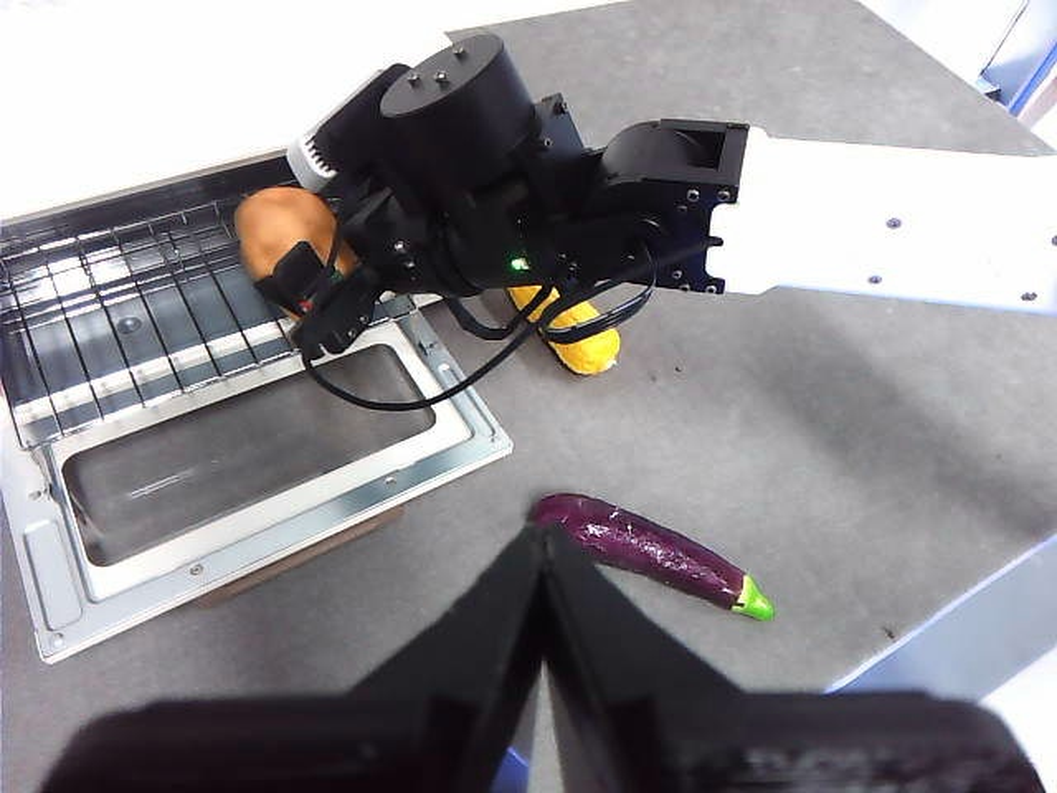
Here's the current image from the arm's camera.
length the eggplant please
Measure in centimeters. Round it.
17cm

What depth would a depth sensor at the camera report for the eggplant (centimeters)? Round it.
49cm

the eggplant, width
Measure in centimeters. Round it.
3cm

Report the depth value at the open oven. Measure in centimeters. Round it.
55cm

